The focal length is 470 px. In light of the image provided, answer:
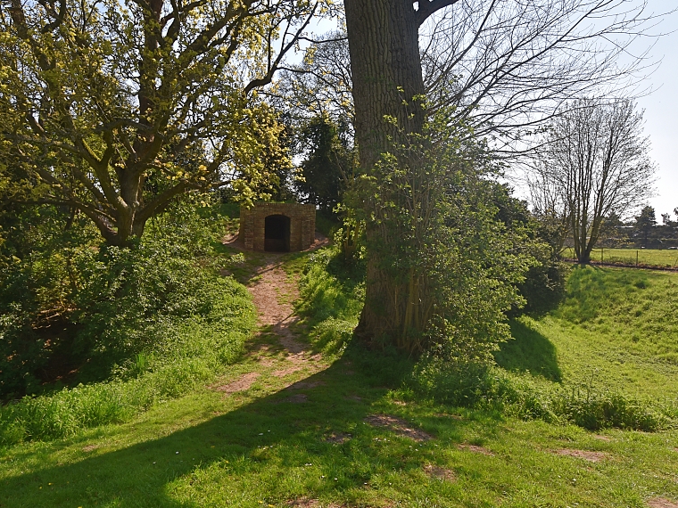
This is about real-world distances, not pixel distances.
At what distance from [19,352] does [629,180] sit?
31.3 metres

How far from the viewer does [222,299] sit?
42.9 feet

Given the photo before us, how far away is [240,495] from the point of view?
3711 mm

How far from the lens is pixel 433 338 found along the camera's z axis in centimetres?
885

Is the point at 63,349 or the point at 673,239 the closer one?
the point at 63,349

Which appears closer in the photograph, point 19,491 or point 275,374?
point 19,491

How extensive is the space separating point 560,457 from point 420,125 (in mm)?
6064

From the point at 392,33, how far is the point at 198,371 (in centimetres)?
723

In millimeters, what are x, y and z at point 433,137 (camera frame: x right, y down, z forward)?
(1599, -1992, 8236)

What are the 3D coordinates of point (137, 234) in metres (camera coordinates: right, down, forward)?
(-5.21, -0.49, 11.79)

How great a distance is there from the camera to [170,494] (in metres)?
3.68

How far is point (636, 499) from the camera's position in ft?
12.9

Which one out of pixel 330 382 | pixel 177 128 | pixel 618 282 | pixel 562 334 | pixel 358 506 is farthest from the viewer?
pixel 618 282

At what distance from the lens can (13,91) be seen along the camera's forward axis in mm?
8303

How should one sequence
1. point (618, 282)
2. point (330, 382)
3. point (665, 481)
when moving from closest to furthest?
point (665, 481)
point (330, 382)
point (618, 282)

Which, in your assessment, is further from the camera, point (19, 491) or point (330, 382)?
point (330, 382)

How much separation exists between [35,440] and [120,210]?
6453 millimetres

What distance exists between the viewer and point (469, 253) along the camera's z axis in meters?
8.33

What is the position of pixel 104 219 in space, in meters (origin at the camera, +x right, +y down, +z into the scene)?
(-6.35, -0.93, 12.29)

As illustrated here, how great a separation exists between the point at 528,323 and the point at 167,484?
17312 millimetres

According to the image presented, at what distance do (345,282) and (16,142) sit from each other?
36.0 feet

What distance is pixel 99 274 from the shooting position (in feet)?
32.2

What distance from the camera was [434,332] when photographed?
28.8ft
